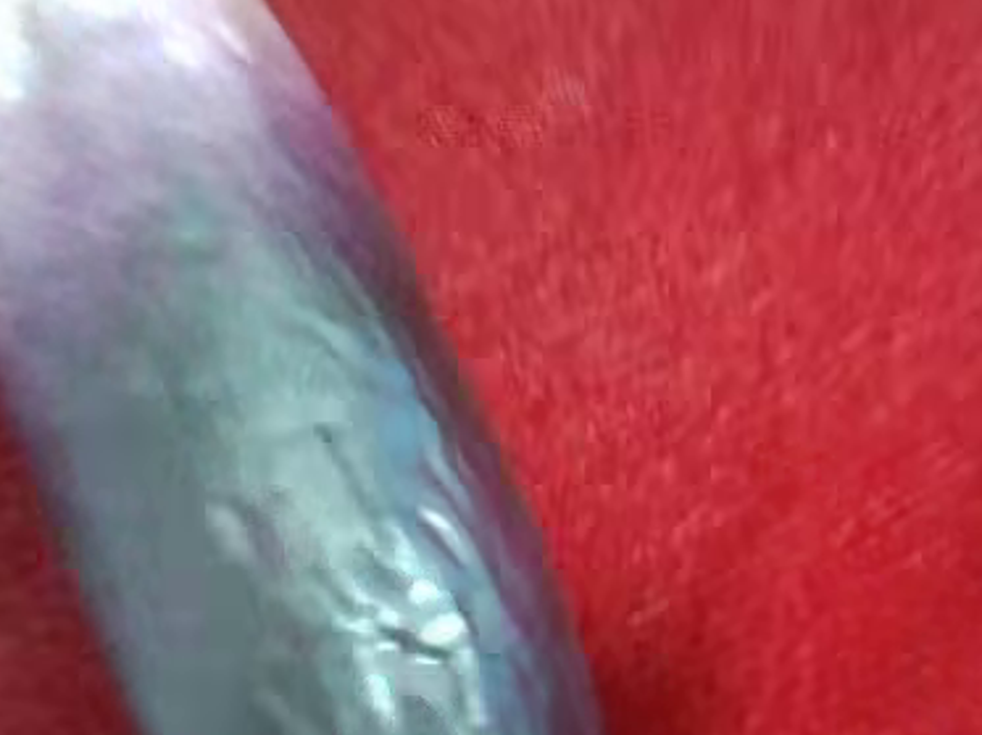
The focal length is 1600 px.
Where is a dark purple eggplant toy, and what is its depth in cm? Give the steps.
Location: (330, 688)
Opposite edges: (56, 523), (451, 369)
Apparent size = sqrt((451 - 56)**2 + (523 - 369)**2) = 424 px
Real size ~ 3.7 cm
Depth = focal length * real size / apparent size = 1600 * 3.7 / 424 = 14.0 cm
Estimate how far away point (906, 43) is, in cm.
17.8
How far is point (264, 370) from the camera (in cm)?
13.4
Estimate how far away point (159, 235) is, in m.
0.13
